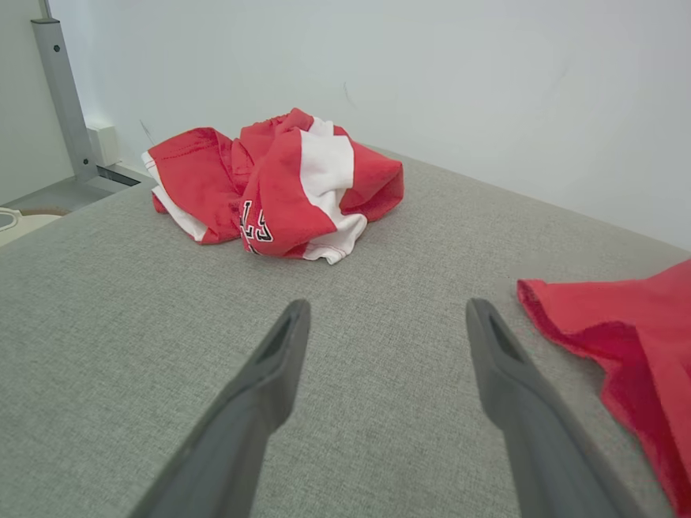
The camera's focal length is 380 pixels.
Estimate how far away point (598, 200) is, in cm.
59.1
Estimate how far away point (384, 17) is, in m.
0.56
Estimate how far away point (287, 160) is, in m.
0.26
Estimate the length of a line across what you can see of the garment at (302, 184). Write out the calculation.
True size ≈ 21.9 cm
Opposite edges: (144, 162), (401, 199)
Size in pixels = √((401 − 144)² + (199 − 162)²) = 260 px
